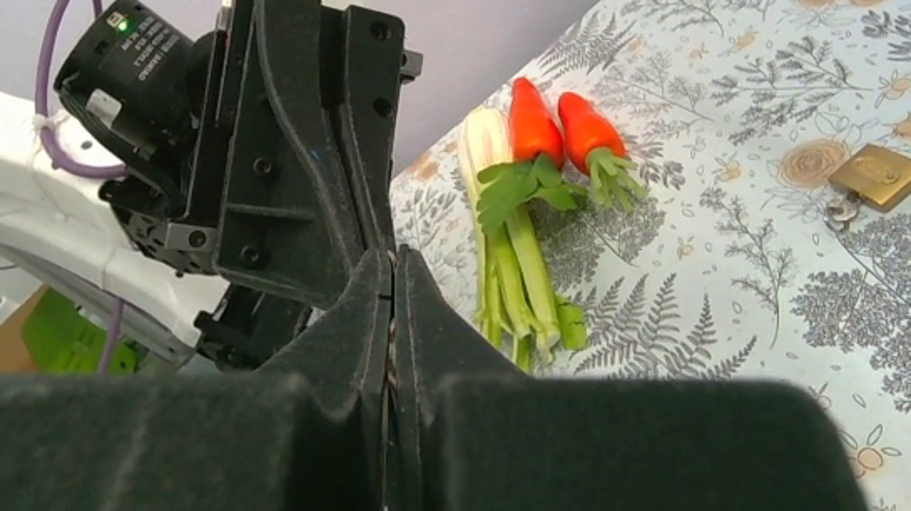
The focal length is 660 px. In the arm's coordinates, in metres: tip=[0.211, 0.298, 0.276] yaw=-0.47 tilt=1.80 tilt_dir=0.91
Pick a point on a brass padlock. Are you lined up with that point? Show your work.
Brass padlock: pixel (876, 179)
Spot straight below the gripper: below the image
Gap right in the image ≈ 0.141 m
Gap up in the image ≈ 0.191 m
Image right, in the arm's axes = (cos(yaw), sin(yaw)) = (cos(-0.47), sin(-0.47)) = (0.892, -0.453)
Image up, in the arm's axes = (-sin(yaw), cos(yaw)) = (0.453, 0.892)
Move = gap right × image right + gap up × image up = 0.141 × (0.892, -0.453) + 0.191 × (0.453, 0.892) = (0.212, 0.106) m
Goal = tip + move = (0.211, 0.298) + (0.212, 0.106) = (0.423, 0.404) m
Length of the move = √(0.212² + 0.106²) = 0.237 m
Lined up (within 0.02 m)? 0.237 ≥ 0.02, so no
